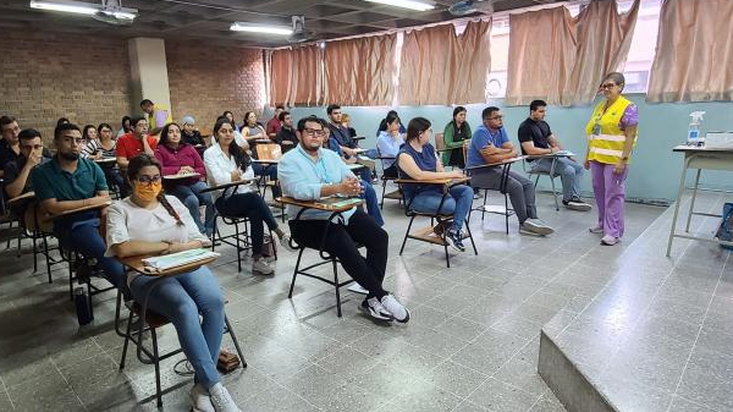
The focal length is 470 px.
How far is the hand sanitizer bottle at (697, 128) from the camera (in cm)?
374.8
